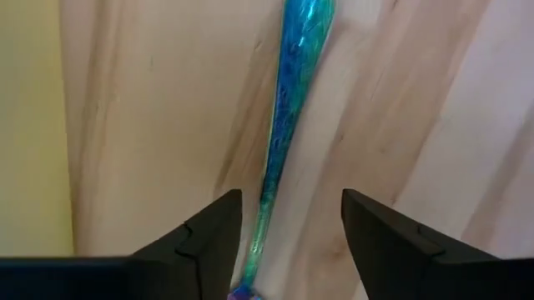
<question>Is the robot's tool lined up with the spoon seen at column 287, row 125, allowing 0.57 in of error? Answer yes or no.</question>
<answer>No.</answer>
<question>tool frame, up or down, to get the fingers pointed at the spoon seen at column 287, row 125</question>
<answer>Up.</answer>
